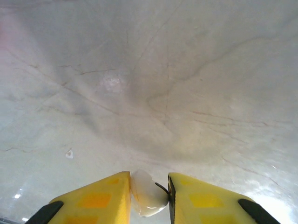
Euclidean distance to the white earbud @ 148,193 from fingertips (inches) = 0.3
